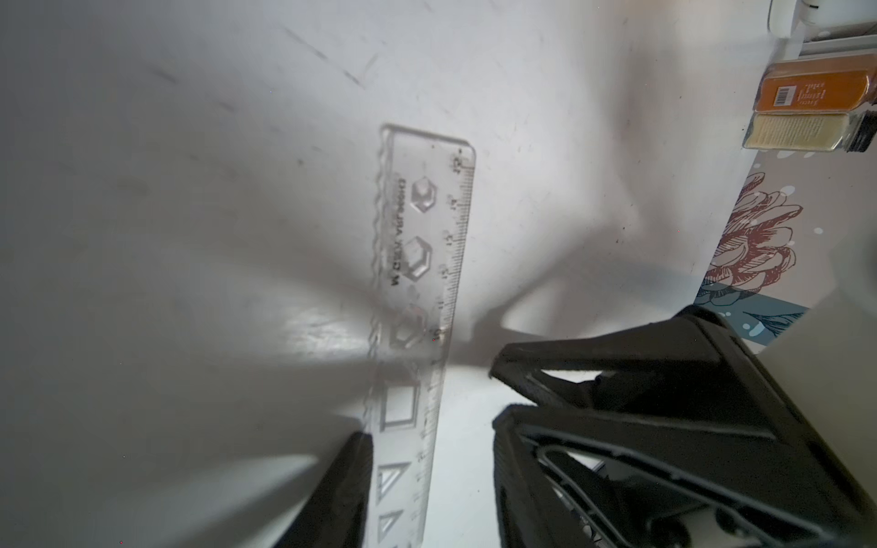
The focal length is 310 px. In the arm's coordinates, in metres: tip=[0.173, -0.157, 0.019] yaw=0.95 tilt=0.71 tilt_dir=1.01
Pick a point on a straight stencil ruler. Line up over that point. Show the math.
Straight stencil ruler: pixel (427, 164)
Spot straight below the gripper: (405, 411)
Error right in the picture ≈ 0.010 m
Error up in the picture ≈ 0.075 m
Picture right, in the arm's axes = (cos(yaw), sin(yaw)) = (cos(0.95), sin(0.95)) = (0.582, 0.813)
Picture up, in the arm's axes = (-sin(yaw), cos(yaw)) = (-0.813, 0.582)
Move = error right · picture right + error up · picture up = 0.010 · (0.582, 0.813) + 0.075 · (-0.813, 0.582) = (-0.055, 0.052) m
Goal = tip + move = (0.173, -0.157) + (-0.055, 0.052) = (0.118, -0.105) m
Length of the move = √((-0.055)² + 0.052²) = 0.076 m
Lined up to begin with (within 0.02 m)? 0.076 ≥ 0.02, so no
